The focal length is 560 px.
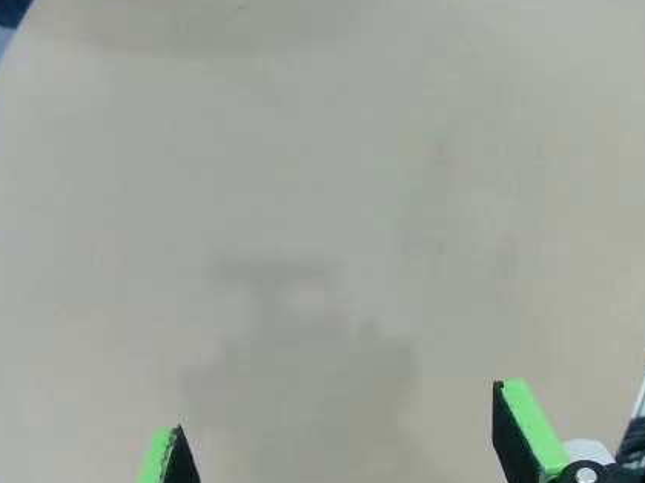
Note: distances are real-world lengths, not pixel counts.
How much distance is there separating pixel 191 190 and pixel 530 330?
275 millimetres

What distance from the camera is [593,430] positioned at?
1.302 feet

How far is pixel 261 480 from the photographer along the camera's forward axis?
38.4 cm

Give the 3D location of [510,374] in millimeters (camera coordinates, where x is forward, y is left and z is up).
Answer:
(398, -143, -101)

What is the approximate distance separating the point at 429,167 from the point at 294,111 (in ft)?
0.358

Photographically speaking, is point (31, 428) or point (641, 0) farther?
point (641, 0)

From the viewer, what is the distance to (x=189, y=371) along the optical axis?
38.9cm

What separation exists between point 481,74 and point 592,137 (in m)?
0.106

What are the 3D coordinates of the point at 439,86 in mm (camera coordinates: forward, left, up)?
(415, -91, 120)

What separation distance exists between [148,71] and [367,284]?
0.235 meters

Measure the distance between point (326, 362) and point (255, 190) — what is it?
0.440 ft

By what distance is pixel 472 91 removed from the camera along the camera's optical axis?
16.37 inches

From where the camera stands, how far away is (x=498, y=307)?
15.84 inches

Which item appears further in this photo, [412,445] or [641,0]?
[641,0]

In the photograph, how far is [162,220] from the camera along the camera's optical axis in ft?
1.305

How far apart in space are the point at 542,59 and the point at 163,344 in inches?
14.76

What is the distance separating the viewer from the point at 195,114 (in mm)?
406

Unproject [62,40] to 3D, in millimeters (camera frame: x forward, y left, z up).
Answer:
(407, 214, 167)

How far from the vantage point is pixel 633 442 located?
51.5 centimetres

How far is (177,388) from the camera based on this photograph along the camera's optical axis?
0.387 metres
